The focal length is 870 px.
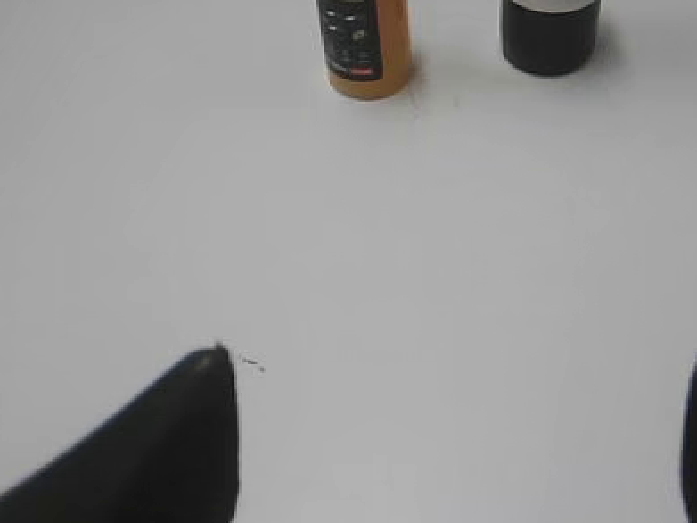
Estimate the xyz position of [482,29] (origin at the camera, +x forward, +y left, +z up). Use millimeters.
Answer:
(570, -89, 155)

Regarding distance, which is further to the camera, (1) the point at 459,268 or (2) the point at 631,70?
(2) the point at 631,70

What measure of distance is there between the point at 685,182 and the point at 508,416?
0.581 ft

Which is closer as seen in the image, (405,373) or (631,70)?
(405,373)

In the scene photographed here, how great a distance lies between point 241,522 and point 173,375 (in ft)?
0.908

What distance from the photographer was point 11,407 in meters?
0.417

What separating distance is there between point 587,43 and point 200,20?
0.260 meters

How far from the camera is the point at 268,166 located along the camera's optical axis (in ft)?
1.644

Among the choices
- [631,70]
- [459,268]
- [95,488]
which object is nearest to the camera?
[95,488]

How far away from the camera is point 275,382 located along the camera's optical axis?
16.21 inches

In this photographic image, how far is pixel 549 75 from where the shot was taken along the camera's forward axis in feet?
1.741

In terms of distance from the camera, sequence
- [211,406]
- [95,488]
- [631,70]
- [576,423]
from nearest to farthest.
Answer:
[95,488], [211,406], [576,423], [631,70]

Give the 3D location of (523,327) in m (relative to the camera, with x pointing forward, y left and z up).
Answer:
(0.418, -0.084, -0.032)

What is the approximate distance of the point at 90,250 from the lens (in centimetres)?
47.1

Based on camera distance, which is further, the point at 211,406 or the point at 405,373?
the point at 405,373

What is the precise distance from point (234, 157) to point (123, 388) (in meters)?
0.151

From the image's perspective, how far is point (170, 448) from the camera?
10.0 cm

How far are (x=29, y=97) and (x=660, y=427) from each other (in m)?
0.412

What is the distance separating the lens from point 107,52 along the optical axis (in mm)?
579

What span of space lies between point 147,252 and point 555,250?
21.1 cm

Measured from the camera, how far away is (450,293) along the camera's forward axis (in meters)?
0.435

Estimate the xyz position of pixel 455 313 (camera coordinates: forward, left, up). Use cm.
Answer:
(42.7, -5.2, -2.5)

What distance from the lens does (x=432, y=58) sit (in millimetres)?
554
